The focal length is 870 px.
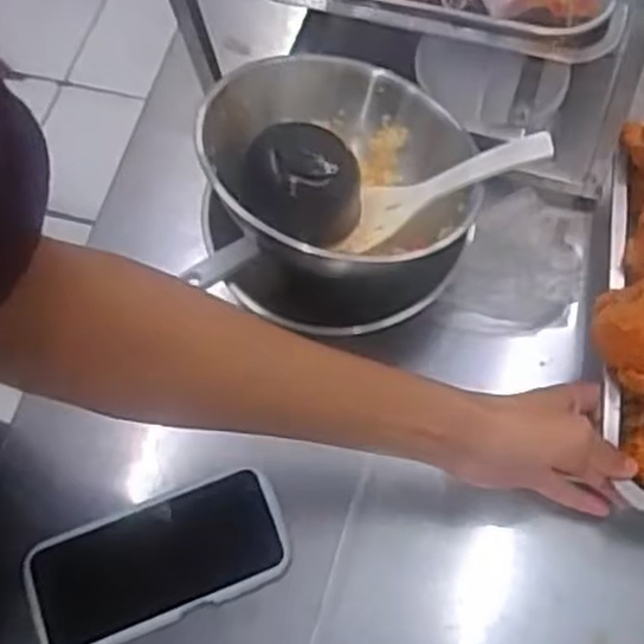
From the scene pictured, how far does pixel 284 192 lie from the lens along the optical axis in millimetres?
602

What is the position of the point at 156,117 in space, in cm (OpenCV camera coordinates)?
(-13.5, -17.0, 75.5)

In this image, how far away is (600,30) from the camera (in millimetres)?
631

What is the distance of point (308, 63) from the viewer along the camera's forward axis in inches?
25.56

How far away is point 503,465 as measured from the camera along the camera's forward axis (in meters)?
0.528

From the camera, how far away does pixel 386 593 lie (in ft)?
1.986

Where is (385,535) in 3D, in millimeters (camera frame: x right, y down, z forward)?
(47, 155, 624)

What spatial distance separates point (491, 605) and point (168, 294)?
32.0 cm

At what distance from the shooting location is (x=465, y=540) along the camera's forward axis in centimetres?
61.4

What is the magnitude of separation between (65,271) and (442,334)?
0.325 meters

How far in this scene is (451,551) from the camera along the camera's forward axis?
0.611 m

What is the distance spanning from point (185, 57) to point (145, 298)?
354mm

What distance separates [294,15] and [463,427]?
453 millimetres

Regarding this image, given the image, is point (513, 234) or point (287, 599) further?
point (513, 234)

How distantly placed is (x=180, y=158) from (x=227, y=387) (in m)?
0.346

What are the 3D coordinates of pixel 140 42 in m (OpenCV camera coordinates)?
(-0.362, -0.568, 1.842)

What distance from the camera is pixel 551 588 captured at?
594 millimetres

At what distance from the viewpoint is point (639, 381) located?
21.75 inches

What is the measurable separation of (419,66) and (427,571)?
1.305 ft
